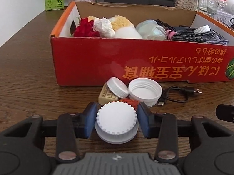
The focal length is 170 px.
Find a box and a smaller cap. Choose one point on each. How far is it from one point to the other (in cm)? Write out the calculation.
Box: pixel (151, 62), depth ≈ 20.9 cm
Smaller cap: pixel (118, 86), depth ≈ 19.2 cm
Gap across the image ≈ 5.0 cm
Depth gap = 20.9 - 19.2 = 1.7 cm
Distance = √(gap across the image² + depth gap²) = √(5.0² + 1.7²) = 5.3 cm
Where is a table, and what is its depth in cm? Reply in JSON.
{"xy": [12, 76], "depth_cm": 22.6}
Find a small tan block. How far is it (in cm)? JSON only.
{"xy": [107, 95], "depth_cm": 19.3}
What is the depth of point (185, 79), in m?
0.235
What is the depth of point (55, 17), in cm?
50.3
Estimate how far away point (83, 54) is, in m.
0.193
